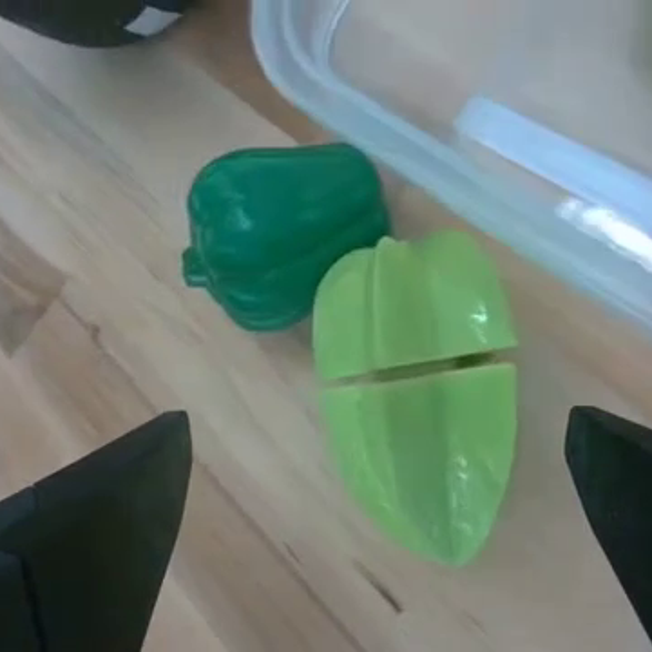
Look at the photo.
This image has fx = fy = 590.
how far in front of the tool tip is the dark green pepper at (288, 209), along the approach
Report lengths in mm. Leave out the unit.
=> 54
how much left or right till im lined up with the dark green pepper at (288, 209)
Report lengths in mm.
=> left: 20
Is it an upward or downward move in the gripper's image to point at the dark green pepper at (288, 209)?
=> up
